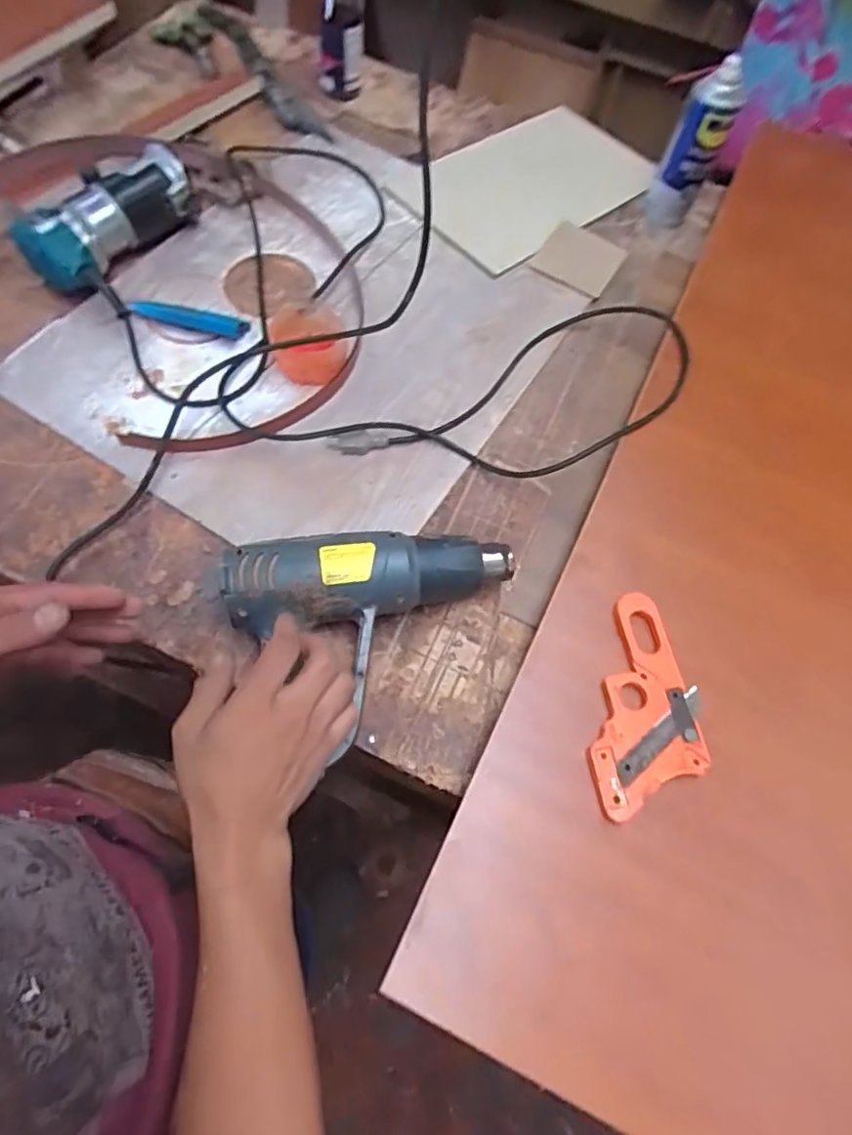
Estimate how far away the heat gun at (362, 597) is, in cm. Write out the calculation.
Edges: (220, 571), (515, 571)
Physical size across the line of sight ≈ 25.5 cm
Size in pixels = 515 - 220 = 295 px
Focal length ≈ 620 px
Distance = focal length × physical size / size in pixels = 620 × 25.5 / 295 = 53.6 cm
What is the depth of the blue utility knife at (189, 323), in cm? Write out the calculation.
Edges: (127, 307), (248, 332)
Physical size across the line of sight ≈ 14.0 cm
Size in pixels = √((248 - 127)² + (332 - 307)²) = 124 px
Distance = focal length × physical size / size in pixels = 620 × 14.0 / 124 = 70.0 cm
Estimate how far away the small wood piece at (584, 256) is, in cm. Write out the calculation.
Edges: (545, 240), (614, 276)
Physical size across the line of sight ≈ 10.1 cm
Size in pixels = √((614 - 545)² + (276 - 240)²) = 78 px
Distance = focal length × physical size / size in pixels = 620 × 10.1 / 78 = 80.3 cm
